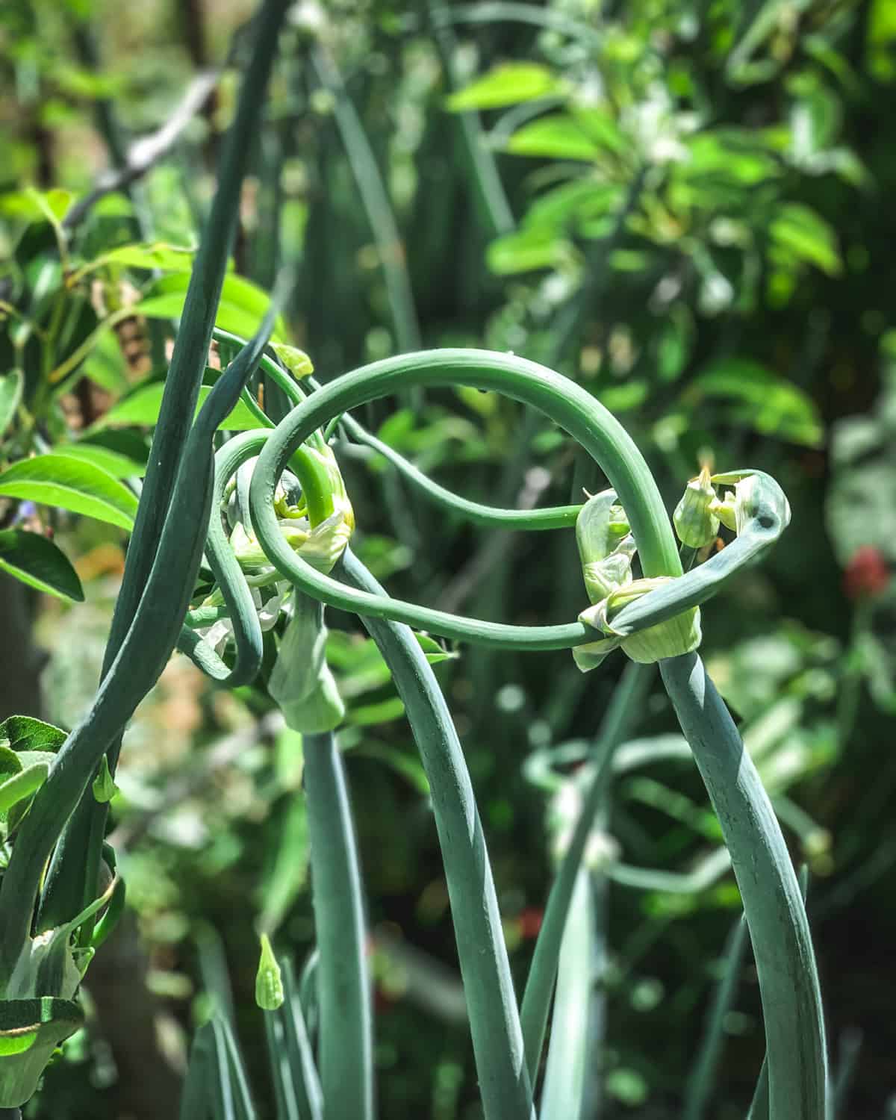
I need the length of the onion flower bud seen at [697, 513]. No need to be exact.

2 centimetres

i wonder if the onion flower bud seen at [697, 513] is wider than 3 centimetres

no

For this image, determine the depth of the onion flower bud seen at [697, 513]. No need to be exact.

46 centimetres

